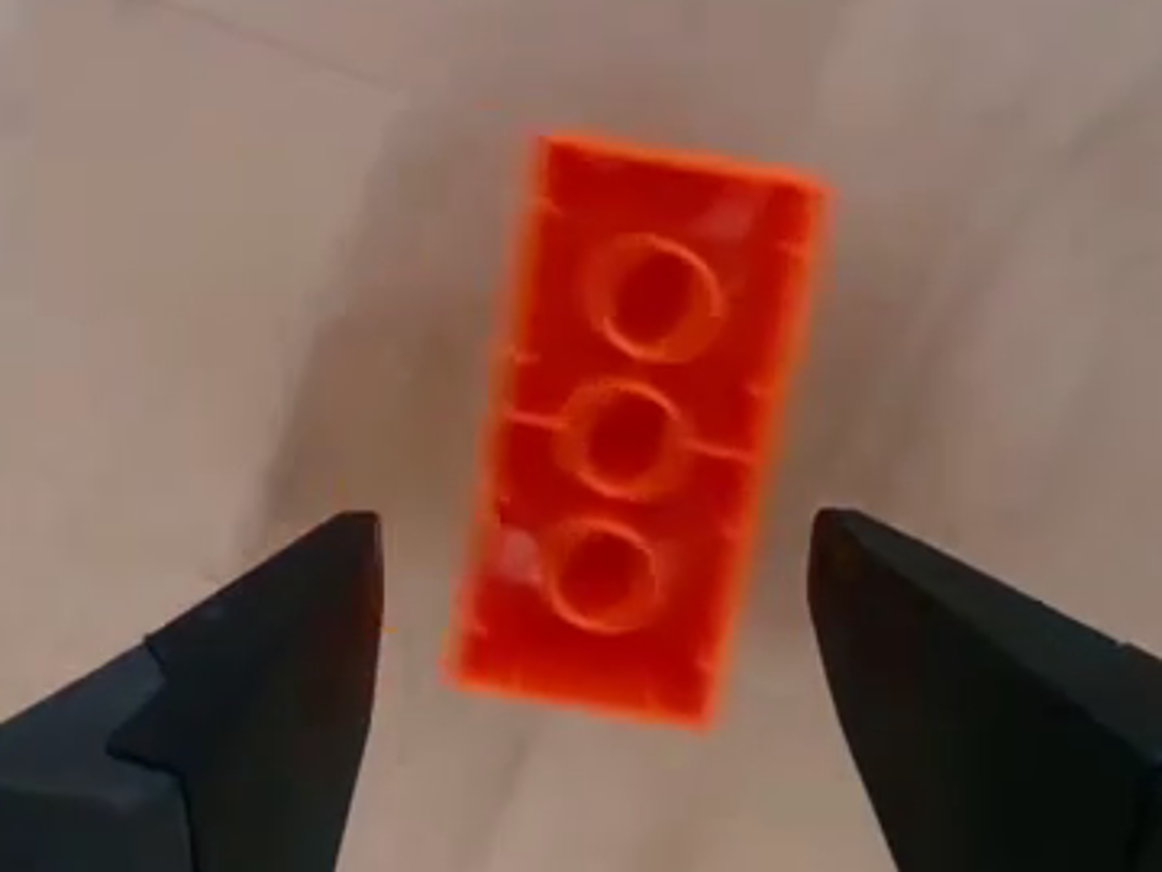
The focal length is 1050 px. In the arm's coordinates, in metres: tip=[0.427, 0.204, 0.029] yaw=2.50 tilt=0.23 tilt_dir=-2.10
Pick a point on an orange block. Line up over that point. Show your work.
Orange block: at (637, 424)
Going straight down, the gripper lands at: (604, 570)
Error right in the picture ≈ 0.004 m
Error up in the picture ≈ 0.015 m
Picture right, in the arm's axes = (cos(yaw), sin(yaw)) = (cos(2.50), sin(2.50)) = (-0.801, 0.598)
Picture up, in the arm's axes = (-sin(yaw), cos(yaw)) = (-0.598, -0.801)
Move = error right · picture right + error up · picture up = 0.004 · (-0.801, 0.598) + 0.015 · (-0.598, -0.801) = (-0.012, -0.010) m
New position = tip + move = (0.427, 0.204) + (-0.012, -0.010) = (0.415, 0.194) m
Length of the move = √((-0.012)² + (-0.010)²) = 0.016 m
Lined up to begin with (within 0.02 m)? 0.016 < 0.02, so yes
